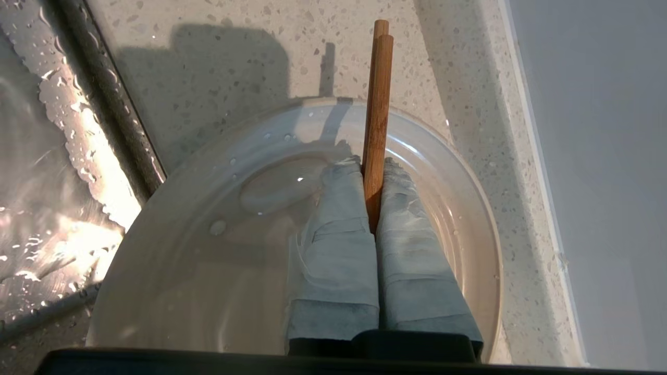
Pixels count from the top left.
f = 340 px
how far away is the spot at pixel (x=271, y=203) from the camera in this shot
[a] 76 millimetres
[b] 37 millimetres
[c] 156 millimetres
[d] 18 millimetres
c
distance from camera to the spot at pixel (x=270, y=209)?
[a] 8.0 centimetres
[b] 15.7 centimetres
b
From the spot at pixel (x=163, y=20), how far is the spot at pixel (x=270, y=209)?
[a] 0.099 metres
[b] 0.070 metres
a
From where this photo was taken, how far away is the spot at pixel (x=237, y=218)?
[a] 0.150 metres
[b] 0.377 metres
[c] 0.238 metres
a
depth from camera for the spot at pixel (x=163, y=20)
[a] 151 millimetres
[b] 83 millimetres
a
